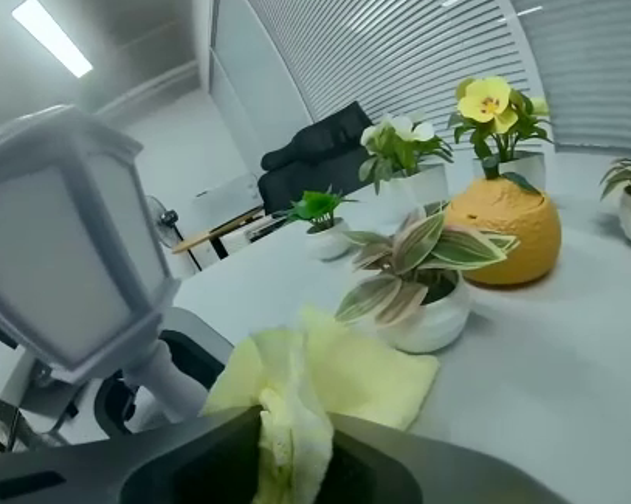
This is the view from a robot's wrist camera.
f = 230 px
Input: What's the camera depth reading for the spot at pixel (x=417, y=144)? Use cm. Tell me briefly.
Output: Around 29.4 cm.
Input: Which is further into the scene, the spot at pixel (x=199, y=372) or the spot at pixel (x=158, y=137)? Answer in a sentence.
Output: The farther one is the spot at pixel (x=158, y=137).
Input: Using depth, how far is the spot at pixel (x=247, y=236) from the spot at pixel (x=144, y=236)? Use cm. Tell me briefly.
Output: 108.0 cm
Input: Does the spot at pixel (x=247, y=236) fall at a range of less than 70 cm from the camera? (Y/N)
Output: N
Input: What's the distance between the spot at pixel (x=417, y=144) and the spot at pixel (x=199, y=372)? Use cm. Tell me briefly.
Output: Around 34.8 cm, point to point.
